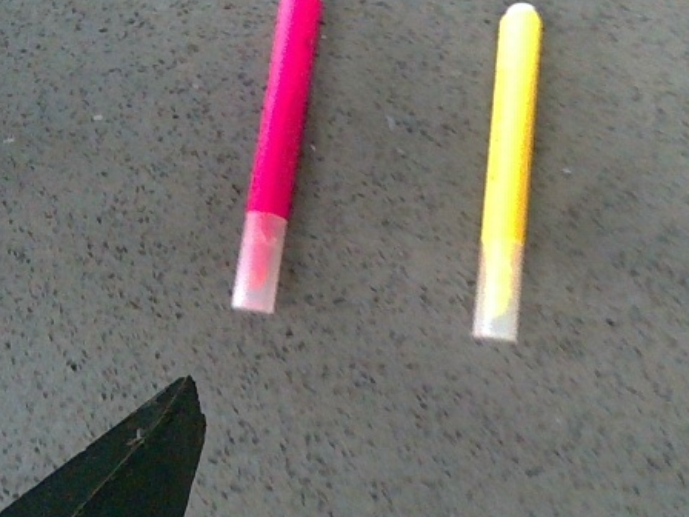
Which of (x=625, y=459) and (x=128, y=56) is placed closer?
(x=625, y=459)

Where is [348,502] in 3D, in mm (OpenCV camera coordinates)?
(2, 84, 211)

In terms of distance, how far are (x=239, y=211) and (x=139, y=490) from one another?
163 mm

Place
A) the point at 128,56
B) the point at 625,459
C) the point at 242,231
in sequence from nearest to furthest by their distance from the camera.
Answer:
1. the point at 625,459
2. the point at 242,231
3. the point at 128,56

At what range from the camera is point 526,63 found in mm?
229

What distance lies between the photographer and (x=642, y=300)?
215mm

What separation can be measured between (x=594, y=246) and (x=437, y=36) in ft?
0.34

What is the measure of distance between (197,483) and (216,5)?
0.620ft

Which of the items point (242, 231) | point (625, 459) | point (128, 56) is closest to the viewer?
point (625, 459)

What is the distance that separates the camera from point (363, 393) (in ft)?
0.72

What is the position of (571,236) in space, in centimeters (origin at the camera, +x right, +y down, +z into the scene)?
(8.5, -0.8, 22.2)

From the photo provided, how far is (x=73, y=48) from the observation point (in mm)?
261

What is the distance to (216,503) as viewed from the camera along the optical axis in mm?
216

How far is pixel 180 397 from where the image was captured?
0.313 ft

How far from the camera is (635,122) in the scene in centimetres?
23.0

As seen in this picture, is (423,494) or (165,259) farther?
(165,259)

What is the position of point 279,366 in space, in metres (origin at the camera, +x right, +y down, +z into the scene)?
(-0.023, 0.039, 0.224)

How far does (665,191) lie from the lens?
0.22m

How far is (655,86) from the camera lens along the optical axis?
23.2cm

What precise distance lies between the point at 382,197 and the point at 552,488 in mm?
121

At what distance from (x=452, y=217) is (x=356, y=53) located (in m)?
0.08

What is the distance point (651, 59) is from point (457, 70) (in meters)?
0.08

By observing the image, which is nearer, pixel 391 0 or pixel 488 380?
pixel 488 380
